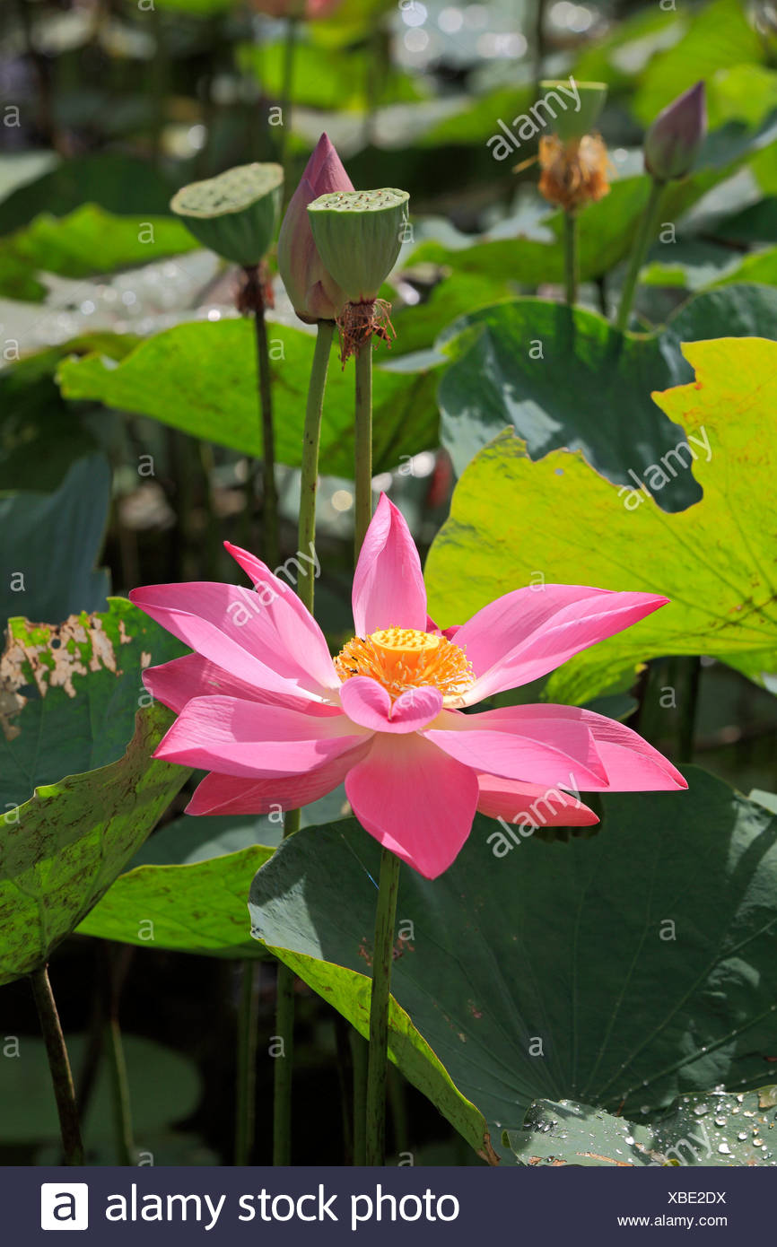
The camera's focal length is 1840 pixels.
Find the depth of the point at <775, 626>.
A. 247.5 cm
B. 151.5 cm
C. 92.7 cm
C

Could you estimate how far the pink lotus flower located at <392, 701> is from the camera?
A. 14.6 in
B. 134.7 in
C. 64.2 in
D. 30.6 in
D

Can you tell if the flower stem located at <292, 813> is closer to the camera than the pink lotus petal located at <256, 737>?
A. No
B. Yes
A

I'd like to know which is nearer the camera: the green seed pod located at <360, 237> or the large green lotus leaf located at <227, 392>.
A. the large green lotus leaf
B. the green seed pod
B

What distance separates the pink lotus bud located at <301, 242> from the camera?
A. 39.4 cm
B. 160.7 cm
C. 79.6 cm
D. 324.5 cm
C

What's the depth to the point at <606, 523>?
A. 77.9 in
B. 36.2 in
B

